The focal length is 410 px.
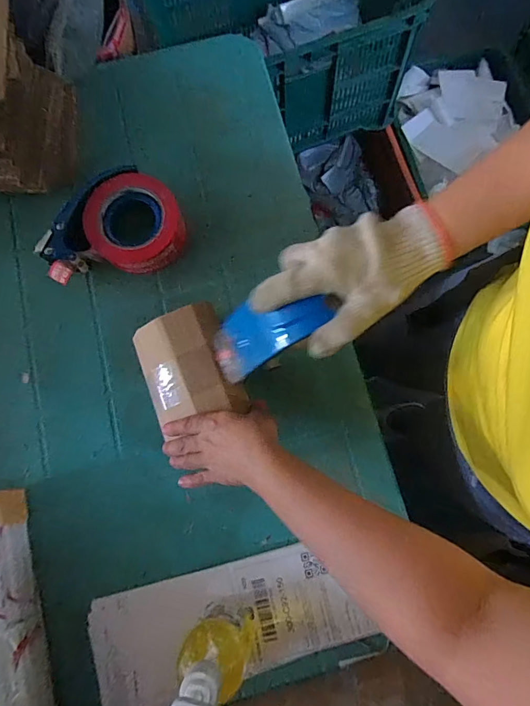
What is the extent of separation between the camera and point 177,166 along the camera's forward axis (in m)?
0.55

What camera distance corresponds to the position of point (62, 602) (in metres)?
0.46

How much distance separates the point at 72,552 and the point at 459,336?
489 millimetres

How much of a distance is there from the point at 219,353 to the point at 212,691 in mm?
283

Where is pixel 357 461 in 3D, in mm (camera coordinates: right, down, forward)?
(104, 121, 461)

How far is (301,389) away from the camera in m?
0.48

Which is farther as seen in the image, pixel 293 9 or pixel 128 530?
pixel 293 9

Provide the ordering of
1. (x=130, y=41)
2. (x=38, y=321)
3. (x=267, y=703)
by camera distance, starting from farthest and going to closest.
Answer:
(x=130, y=41) → (x=38, y=321) → (x=267, y=703)

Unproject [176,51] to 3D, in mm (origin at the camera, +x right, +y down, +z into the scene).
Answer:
(-130, -449, 594)

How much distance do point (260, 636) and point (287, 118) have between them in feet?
2.90

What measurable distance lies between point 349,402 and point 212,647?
271 mm

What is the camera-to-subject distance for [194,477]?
42.7 centimetres

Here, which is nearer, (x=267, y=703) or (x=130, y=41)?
(x=267, y=703)

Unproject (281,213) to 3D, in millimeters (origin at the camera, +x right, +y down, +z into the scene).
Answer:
(23, -188, 540)

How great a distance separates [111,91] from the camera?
565mm

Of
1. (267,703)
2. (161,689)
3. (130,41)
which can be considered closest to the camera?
(267,703)

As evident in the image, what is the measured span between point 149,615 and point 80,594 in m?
0.08

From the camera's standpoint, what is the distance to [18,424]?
19.84 inches

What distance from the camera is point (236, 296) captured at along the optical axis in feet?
1.72

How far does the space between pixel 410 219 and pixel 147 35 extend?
0.87 m

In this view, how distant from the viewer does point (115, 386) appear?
51.8 cm

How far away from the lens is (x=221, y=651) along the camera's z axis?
38.1cm
